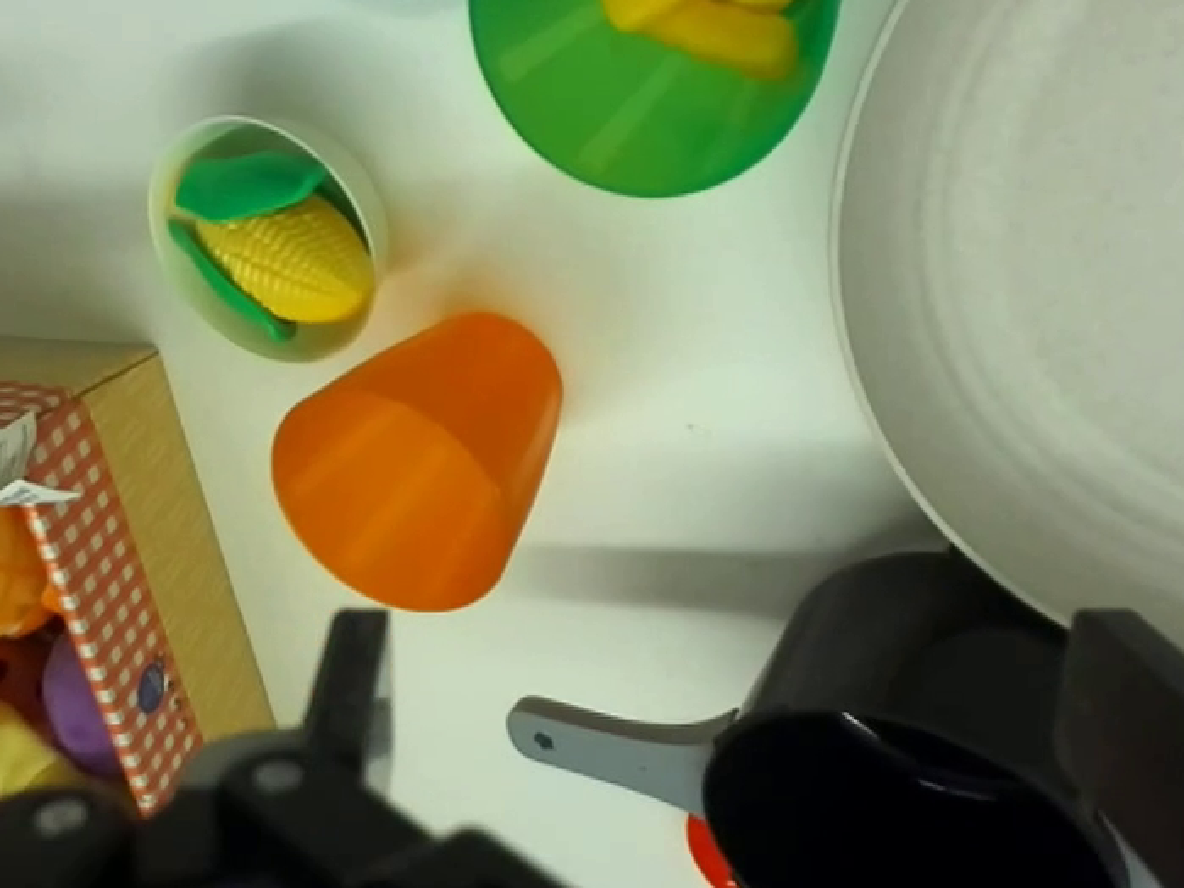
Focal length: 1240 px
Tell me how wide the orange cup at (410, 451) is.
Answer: about 0.092 m
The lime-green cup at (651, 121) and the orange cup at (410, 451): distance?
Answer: about 0.127 m
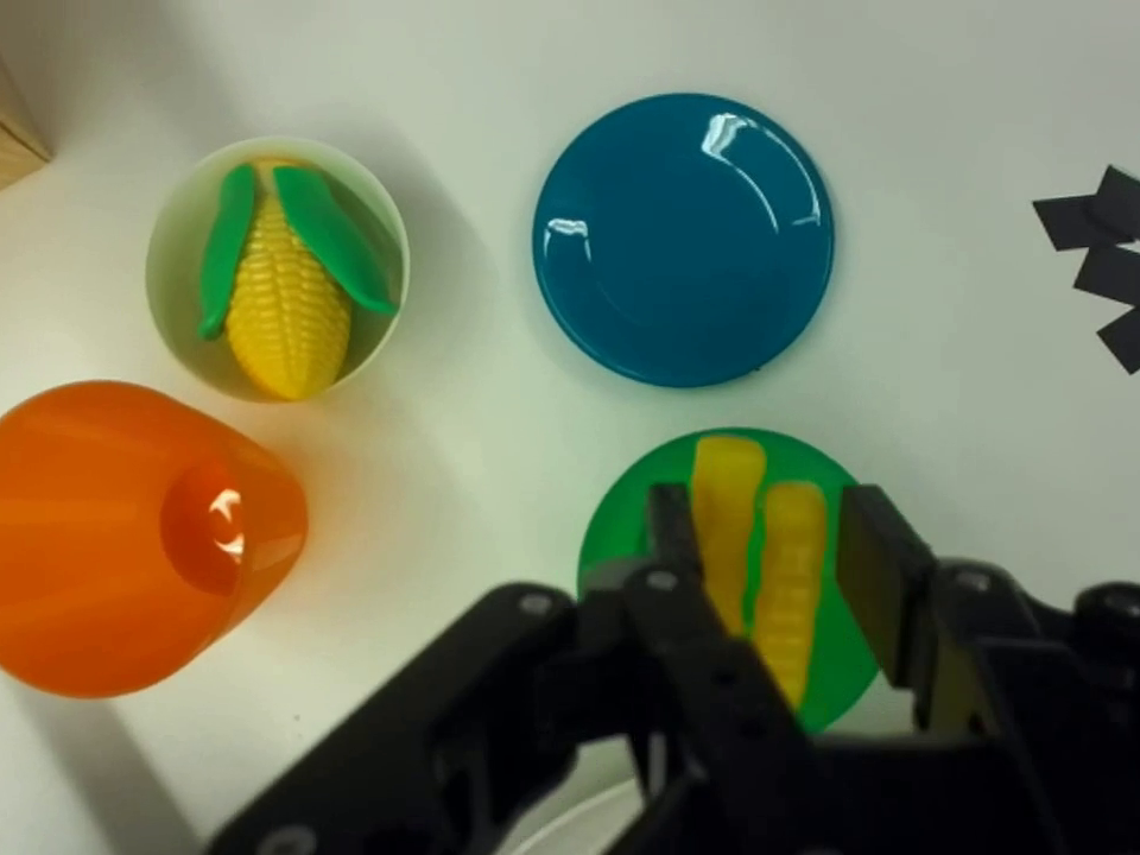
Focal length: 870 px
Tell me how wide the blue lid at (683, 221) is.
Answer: about 0.096 m
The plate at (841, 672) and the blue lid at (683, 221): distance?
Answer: about 0.151 m
